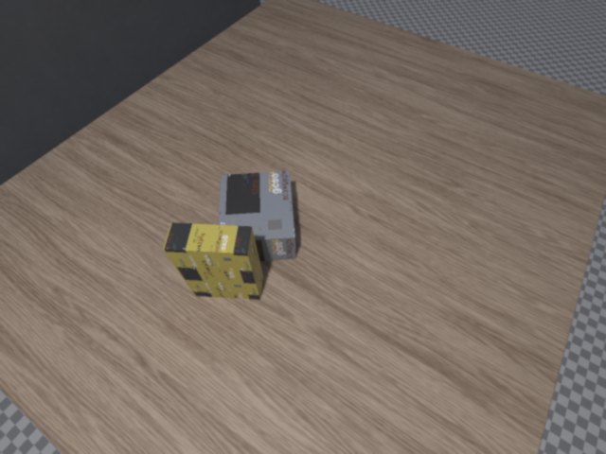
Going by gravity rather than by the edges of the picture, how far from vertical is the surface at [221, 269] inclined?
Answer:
0 degrees
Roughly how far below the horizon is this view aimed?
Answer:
58 degrees
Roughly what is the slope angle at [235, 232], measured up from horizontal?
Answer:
0 degrees
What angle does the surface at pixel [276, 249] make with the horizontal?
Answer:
90 degrees
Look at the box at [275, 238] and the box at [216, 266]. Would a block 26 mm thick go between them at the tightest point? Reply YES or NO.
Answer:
NO
